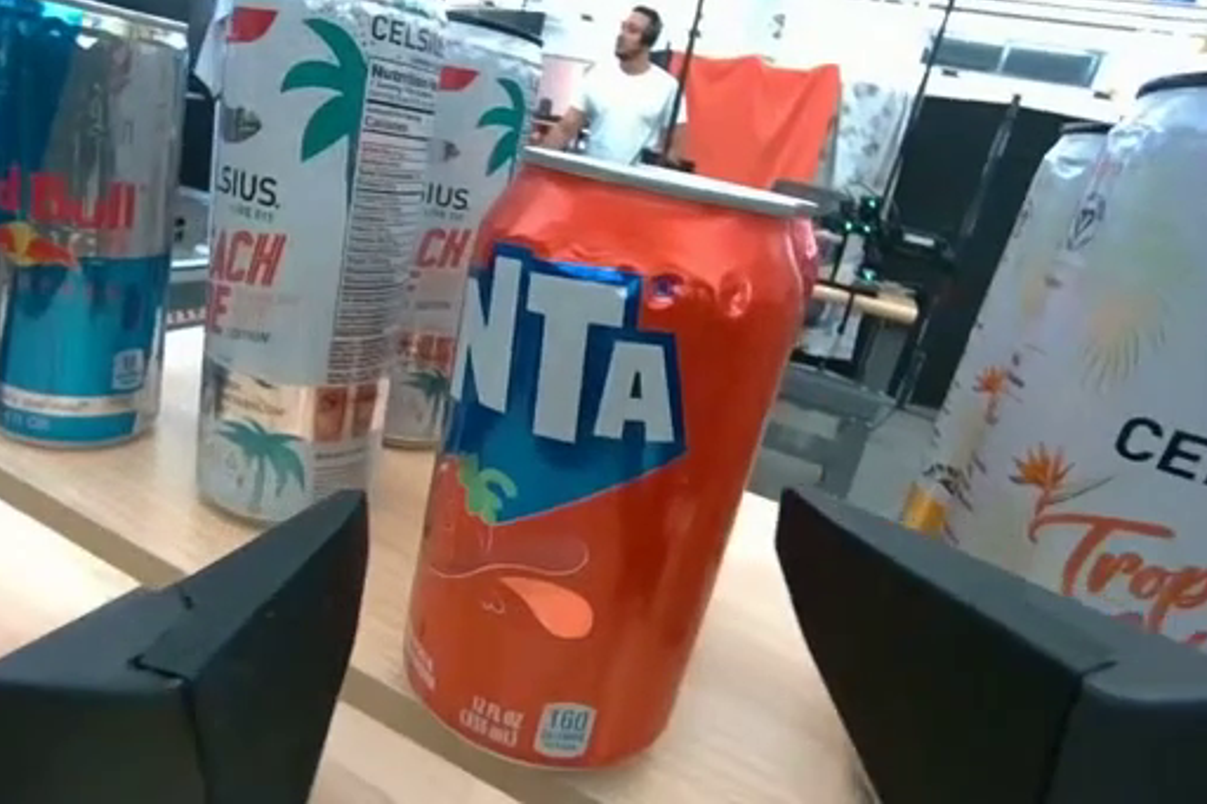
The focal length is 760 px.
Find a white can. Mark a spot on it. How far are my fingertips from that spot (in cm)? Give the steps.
Where the fingertips would meet: at (582, 515), depth ≈ 10.9 cm
White can: at (493, 53), depth ≈ 25.5 cm
Forward = object depth - fingertip depth = 25.5 - 10.9 = 14.6 cm
Right of the fingertips ≈ -1.5 cm
Down from the fingertips ≈ -13.0 cm
Total distance = sqrt(forward^2 + right^2 + down^2) = sqrt(14.6^2 + (-1.5)^2 + (-13.0)^2) = 19.6 cm
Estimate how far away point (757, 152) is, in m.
4.511
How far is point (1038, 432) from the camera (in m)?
0.142
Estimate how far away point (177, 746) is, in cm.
5.6
